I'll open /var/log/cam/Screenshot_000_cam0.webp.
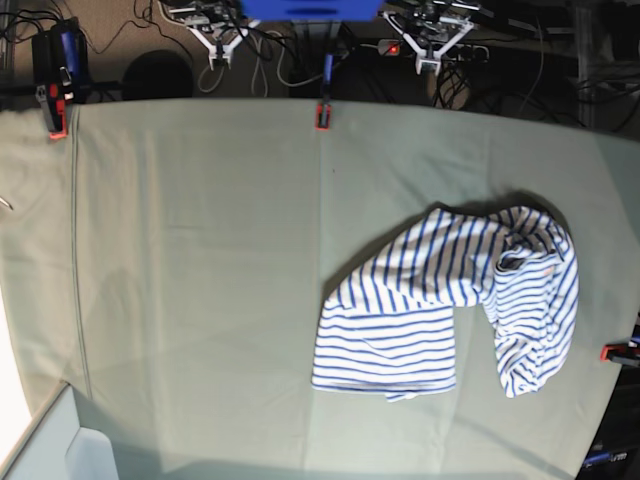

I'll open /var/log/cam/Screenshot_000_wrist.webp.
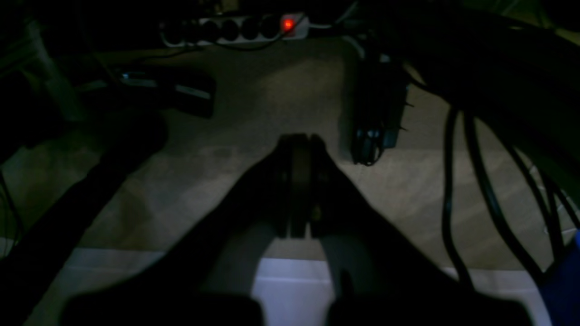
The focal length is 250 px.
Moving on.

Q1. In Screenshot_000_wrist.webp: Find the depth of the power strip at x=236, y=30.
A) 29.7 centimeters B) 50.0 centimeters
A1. B) 50.0 centimeters

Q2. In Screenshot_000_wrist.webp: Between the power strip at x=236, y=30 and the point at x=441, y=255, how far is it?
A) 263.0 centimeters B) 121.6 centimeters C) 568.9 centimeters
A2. B) 121.6 centimeters

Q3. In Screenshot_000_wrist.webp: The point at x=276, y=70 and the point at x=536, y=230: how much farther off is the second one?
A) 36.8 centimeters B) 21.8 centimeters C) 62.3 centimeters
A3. A) 36.8 centimeters

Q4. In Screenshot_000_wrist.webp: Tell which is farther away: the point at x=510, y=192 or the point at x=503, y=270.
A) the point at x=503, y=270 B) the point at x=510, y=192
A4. A) the point at x=503, y=270

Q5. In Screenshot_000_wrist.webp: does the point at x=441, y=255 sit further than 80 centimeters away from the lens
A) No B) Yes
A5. B) Yes

